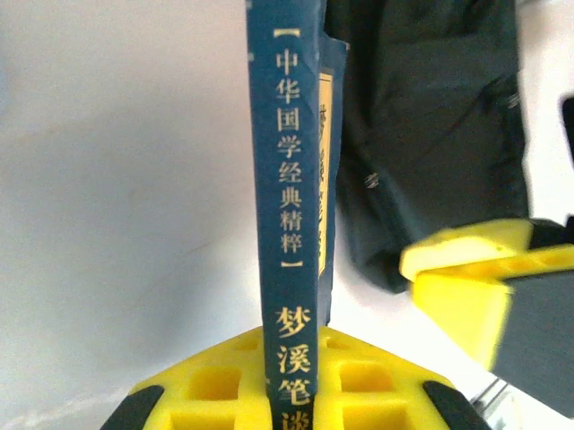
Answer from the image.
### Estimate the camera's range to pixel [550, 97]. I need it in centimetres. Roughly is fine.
About 68 cm.

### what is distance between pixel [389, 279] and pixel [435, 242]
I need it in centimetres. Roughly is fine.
Best guess: 11 cm.

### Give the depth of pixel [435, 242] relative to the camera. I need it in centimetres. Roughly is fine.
18 cm, roughly.

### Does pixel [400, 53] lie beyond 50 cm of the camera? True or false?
False.

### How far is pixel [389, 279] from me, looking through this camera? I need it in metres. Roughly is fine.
Pixel [389, 279] sits about 0.29 m away.

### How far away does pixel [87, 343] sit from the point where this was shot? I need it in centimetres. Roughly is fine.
Somewhere near 16 cm.

